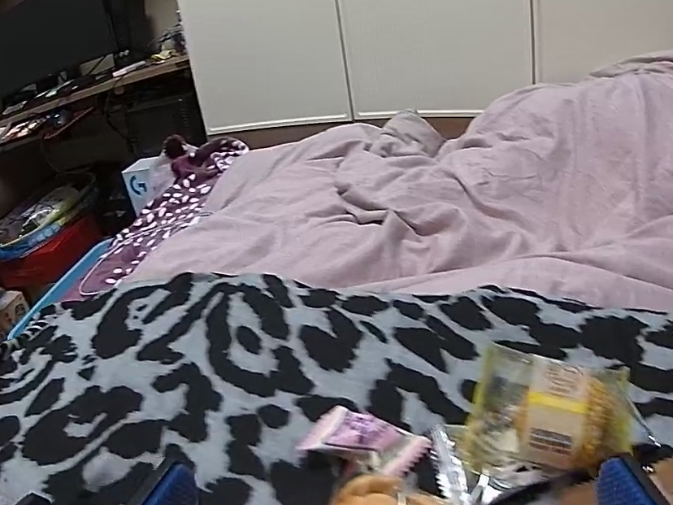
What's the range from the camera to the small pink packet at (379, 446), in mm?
192 mm
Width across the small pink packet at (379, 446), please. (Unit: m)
0.02 m
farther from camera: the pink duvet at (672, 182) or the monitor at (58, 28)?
the monitor
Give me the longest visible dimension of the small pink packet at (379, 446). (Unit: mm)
47 mm
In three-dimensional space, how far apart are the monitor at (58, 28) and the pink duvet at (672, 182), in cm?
198 cm
